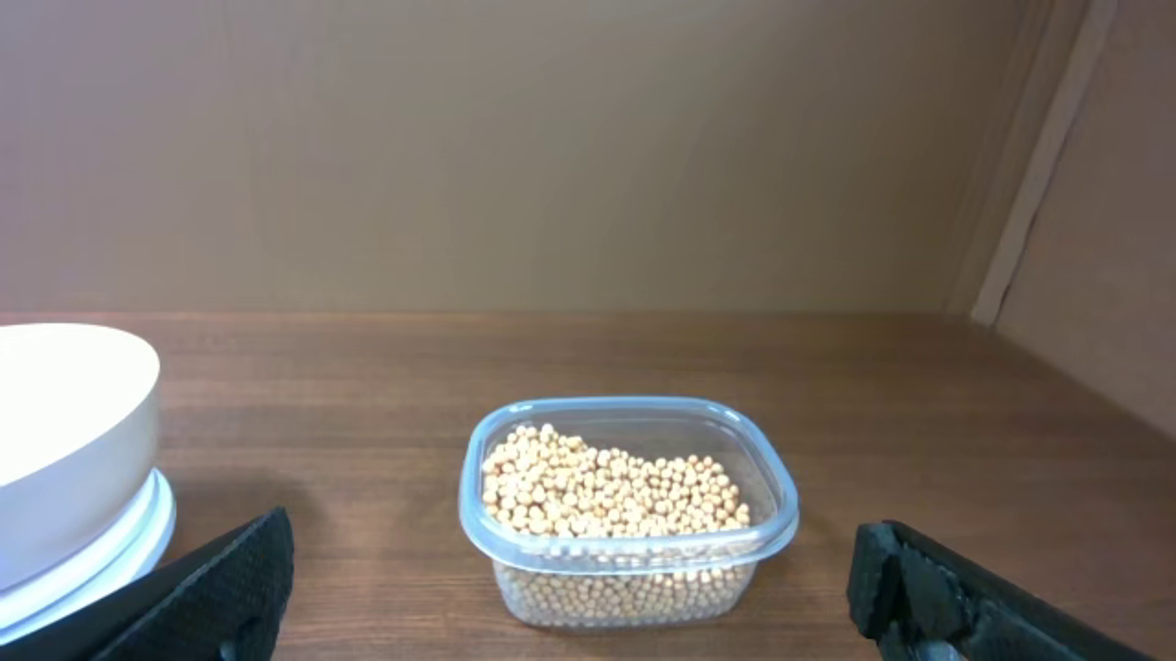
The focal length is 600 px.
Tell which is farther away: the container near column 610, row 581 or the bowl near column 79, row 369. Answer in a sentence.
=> Of the container near column 610, row 581 and the bowl near column 79, row 369, the camera is farther from the bowl.
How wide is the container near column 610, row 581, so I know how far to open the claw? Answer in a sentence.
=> The width across the container near column 610, row 581 works out to 0.156 m.
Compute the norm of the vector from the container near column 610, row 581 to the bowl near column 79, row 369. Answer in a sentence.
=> The vector from the container near column 610, row 581 to the bowl near column 79, row 369 has a length of 0.318 m.
